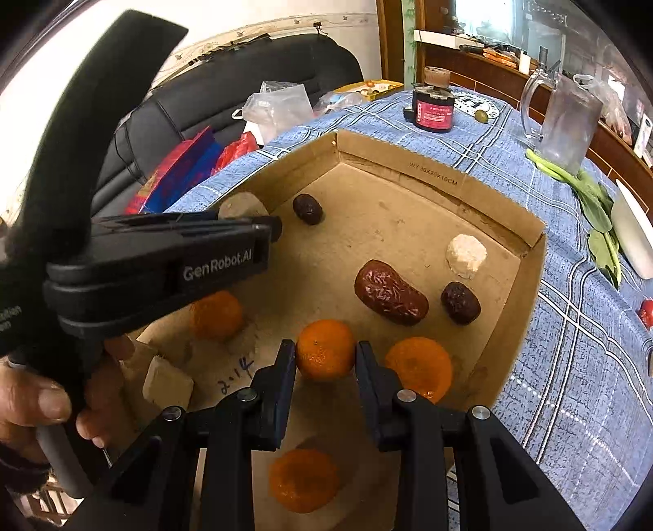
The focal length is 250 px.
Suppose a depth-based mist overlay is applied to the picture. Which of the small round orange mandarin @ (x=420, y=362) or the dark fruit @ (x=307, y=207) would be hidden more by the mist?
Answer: The dark fruit.
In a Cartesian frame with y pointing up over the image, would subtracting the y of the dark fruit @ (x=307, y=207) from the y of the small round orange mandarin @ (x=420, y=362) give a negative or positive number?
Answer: Negative.
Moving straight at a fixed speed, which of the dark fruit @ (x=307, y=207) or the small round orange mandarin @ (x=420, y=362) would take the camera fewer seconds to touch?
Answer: The small round orange mandarin.
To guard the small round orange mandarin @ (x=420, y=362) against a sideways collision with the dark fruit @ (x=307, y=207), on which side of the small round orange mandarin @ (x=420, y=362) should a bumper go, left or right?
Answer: Left.
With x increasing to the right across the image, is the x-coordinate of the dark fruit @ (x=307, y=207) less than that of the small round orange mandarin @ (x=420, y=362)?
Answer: Yes.
